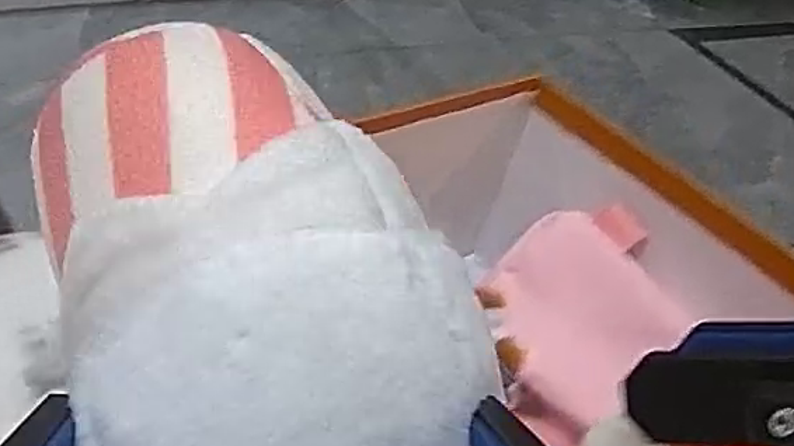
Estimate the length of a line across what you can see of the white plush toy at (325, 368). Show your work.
Physical span ≈ 5.8 cm
Opposite edges: (68, 359), (498, 375)
Span in pixels = √((498 − 68)² + (375 − 359)²) = 430 px
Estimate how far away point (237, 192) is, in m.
0.14
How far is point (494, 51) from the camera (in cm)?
183.0
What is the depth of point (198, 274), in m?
0.13
